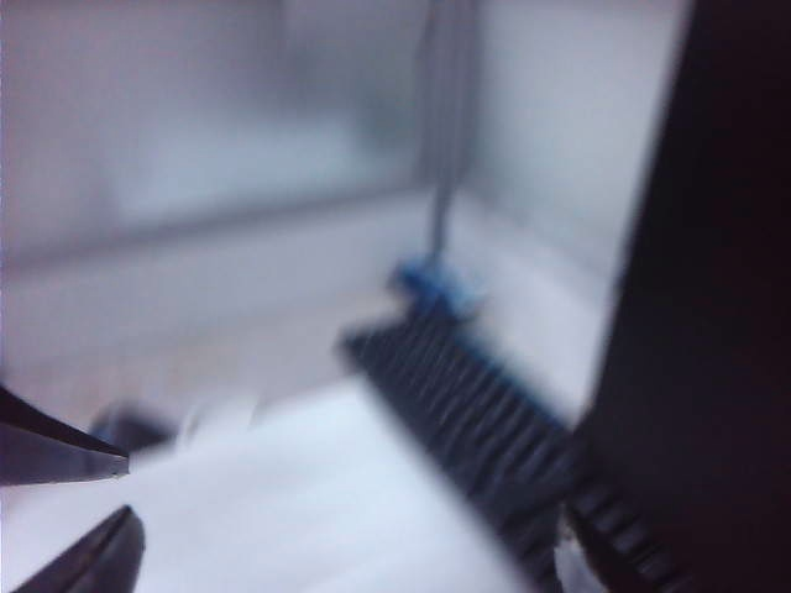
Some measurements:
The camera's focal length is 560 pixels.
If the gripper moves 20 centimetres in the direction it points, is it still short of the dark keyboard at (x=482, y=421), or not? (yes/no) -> yes
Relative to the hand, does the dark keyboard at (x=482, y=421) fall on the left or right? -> right
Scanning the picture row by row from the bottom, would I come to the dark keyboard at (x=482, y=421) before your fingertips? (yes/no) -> no
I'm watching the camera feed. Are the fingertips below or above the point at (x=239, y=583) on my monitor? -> above
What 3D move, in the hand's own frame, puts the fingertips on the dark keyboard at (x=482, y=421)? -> 7.6 centimetres to the right, 28.7 centimetres down, 31.8 centimetres forward
